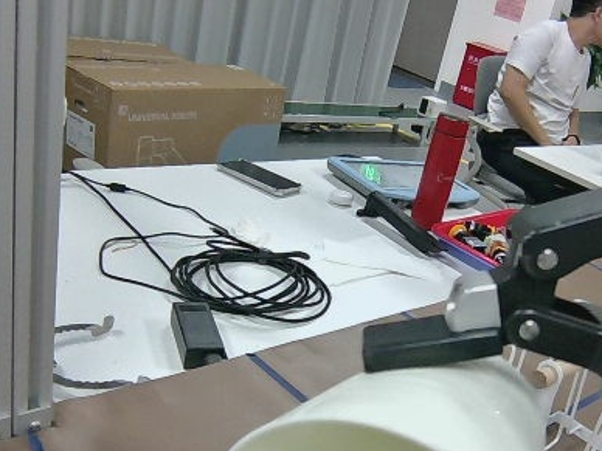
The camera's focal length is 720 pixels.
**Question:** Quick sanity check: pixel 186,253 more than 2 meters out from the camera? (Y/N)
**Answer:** N.

